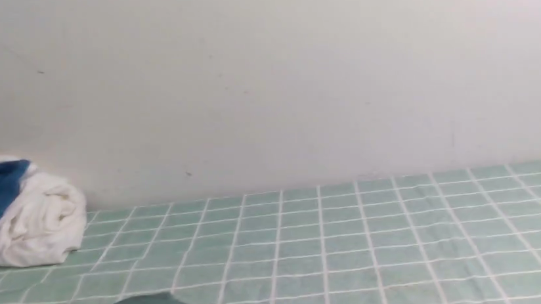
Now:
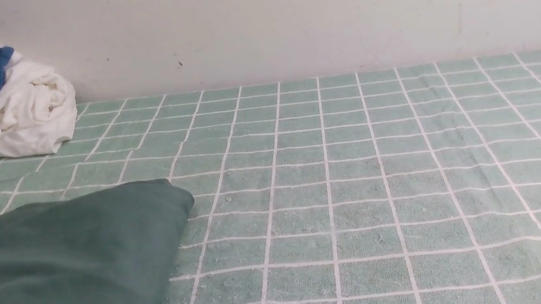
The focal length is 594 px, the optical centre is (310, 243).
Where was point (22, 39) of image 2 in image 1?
[40, 151]
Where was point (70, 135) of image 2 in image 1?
[78, 244]
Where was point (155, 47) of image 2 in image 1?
[163, 159]
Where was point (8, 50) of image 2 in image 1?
[25, 163]
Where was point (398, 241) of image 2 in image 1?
out of view
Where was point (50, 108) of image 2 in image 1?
[61, 217]
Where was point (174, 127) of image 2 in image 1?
[179, 235]
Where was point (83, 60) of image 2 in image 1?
[95, 172]
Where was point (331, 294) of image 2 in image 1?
out of view
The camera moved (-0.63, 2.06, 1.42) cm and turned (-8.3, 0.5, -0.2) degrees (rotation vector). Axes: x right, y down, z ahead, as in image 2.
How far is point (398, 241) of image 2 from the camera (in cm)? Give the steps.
Match in image 1: out of view, so can't triangulate
Depth ~ 42.3 cm
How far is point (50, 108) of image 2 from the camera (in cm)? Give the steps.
Match in image 1: (61, 217)
Lens distortion: small
Without the rotation = (61, 217) rotated by (8.3, -0.5, 0.2) degrees = (51, 128)
Shift in y = 128 - 108 = 20 px
Pixels from centre = 128 - 243 = -115 px
Depth = (focal length * move down - pixels from centre * move ahead) / shift = (594 * 2.06 - (-115) * 1.42) / 20 = (1223.64 - (-163.3)) / 20 = 1386.94 / 20 = 69.3 cm
